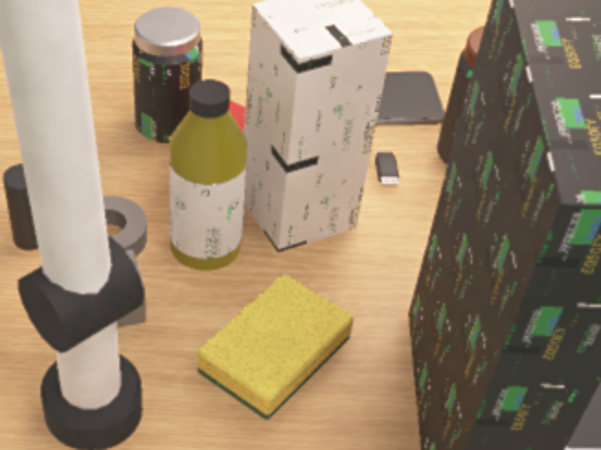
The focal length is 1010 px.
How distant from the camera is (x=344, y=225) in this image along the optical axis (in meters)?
0.87

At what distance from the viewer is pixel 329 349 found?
30.34 inches

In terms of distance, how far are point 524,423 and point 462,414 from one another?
0.138 ft

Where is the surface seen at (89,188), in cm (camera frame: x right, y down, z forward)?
(-11.8, -2.1, 55.8)

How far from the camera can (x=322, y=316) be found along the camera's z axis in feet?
2.55

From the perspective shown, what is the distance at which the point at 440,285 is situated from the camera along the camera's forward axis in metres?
0.71

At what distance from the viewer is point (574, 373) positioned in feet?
1.82

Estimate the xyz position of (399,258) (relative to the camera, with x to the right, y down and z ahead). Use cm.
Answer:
(8.0, 2.8, 86.5)

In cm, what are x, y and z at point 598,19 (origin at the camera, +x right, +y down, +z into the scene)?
(15.3, -10.7, 57.2)

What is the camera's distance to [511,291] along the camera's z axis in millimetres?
533

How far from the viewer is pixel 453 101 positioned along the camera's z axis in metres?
0.91

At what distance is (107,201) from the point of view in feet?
2.81

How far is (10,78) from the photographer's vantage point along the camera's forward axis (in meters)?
0.51
